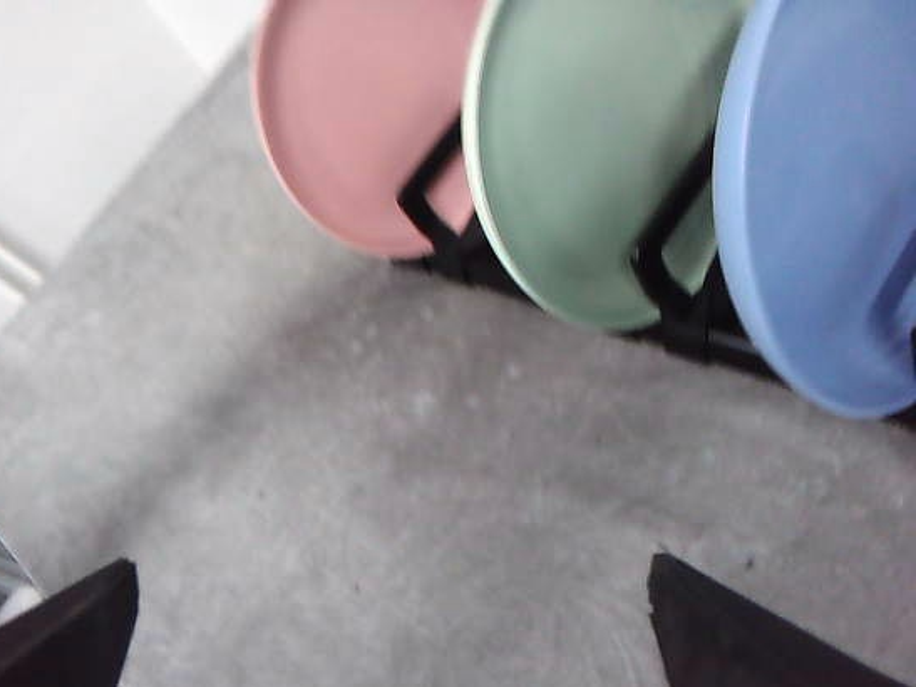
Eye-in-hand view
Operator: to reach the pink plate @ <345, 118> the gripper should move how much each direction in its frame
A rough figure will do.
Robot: The move is 3cm left, 7cm up and 41cm forward.
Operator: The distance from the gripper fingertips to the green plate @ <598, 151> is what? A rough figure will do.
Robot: 31cm in a straight line.
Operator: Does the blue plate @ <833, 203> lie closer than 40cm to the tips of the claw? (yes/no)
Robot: yes
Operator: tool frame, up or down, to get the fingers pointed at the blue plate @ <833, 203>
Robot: In the tool frame, pointing straight at the blue plate @ <833, 203> requires the gripper to move up.
